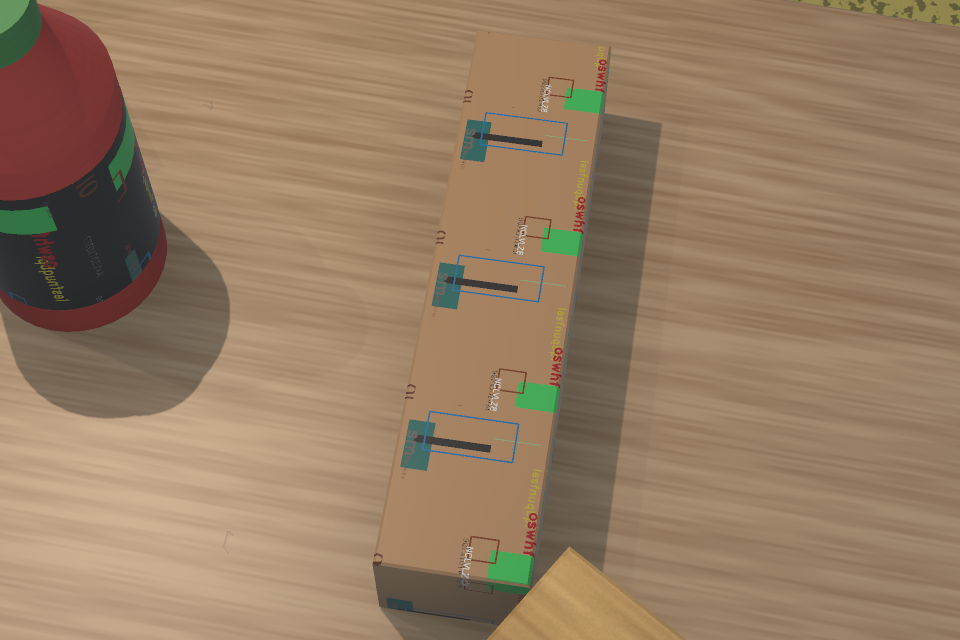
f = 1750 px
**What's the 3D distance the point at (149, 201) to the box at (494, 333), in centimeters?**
11.9cm

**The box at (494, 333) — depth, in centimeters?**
52.3cm

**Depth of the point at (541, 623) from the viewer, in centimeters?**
47.6cm

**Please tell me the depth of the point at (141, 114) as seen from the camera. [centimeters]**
60.7cm

